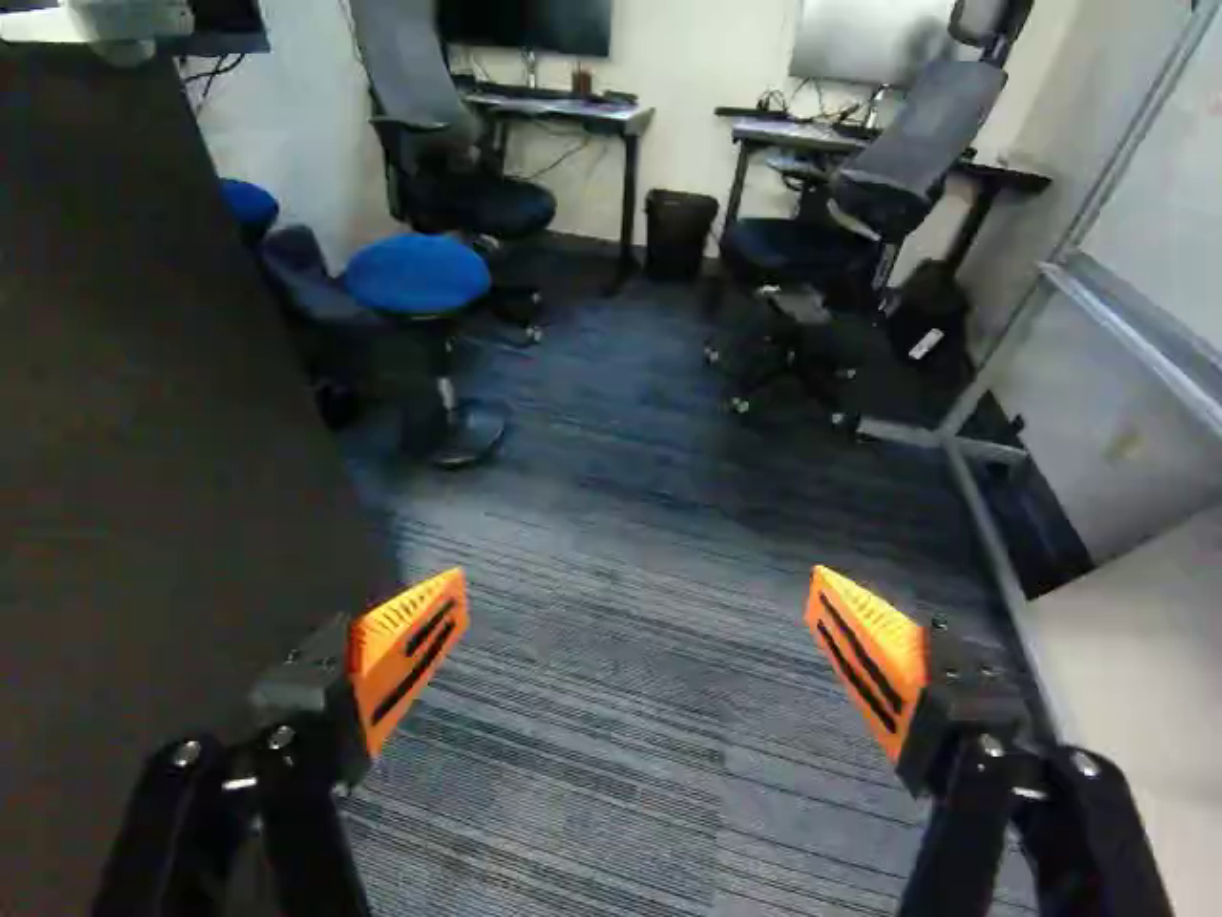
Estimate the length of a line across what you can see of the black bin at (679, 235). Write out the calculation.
True span ≈ 31.8 cm
Opposite edges: (648, 235), (707, 235)
Span in pixels = 707 - 648 = 59 px
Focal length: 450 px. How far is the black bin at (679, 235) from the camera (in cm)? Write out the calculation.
Depth = focal length · true span / span in pixels = 450 · 31.8 / 59 = 242.5 cm
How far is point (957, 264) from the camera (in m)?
2.222
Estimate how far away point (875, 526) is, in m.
1.326
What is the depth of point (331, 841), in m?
0.083
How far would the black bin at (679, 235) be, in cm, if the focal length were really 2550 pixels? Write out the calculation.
Depth = focal length · true span / span in pixels = 2550 · 31.8 / 59 = 1374.4 cm
